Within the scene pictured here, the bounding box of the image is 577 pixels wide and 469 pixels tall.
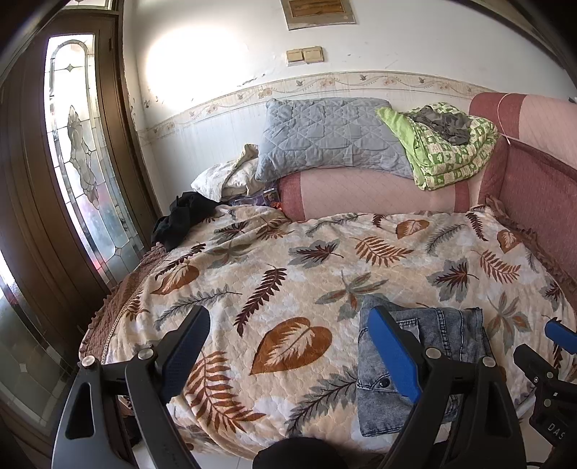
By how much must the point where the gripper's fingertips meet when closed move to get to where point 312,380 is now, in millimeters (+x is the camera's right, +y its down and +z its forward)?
(38, 173, 171)

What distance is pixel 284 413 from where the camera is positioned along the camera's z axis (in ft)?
0.873

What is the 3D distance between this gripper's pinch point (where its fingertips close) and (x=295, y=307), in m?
0.333

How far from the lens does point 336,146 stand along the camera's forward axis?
2.317 feet

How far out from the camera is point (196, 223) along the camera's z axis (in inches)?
34.17

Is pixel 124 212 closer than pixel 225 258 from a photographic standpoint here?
No

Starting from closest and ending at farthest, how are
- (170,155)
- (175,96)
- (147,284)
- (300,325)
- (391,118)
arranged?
(300,325)
(147,284)
(391,118)
(175,96)
(170,155)

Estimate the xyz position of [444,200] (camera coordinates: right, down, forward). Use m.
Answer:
(0.602, -0.180, 0.679)

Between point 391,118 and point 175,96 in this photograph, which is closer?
point 391,118

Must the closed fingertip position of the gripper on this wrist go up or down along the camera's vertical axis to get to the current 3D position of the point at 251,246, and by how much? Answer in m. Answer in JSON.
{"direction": "up", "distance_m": 0.040}

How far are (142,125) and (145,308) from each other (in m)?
1.183

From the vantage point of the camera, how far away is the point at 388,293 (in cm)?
43.9

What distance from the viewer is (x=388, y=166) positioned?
2.250 ft

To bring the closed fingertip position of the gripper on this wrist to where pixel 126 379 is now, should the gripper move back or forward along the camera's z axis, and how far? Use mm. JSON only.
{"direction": "back", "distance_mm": 79}

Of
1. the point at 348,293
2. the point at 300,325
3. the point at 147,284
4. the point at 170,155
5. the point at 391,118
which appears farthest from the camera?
the point at 170,155

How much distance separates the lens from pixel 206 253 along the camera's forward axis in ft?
2.094

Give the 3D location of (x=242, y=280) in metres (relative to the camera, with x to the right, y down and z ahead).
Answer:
(-0.113, 0.081, 0.546)

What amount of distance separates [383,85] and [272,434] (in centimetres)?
123.0

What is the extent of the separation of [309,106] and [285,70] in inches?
10.37

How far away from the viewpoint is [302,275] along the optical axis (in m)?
0.536

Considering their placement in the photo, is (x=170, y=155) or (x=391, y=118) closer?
(x=391, y=118)

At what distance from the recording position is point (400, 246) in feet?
1.817

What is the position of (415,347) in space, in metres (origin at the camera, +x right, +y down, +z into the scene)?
(0.054, 0.042, 0.075)

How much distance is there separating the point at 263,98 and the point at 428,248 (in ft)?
3.109

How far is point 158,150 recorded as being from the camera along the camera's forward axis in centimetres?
110.9

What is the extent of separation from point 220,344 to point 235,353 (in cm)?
3.6

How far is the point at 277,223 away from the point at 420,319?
0.611 metres
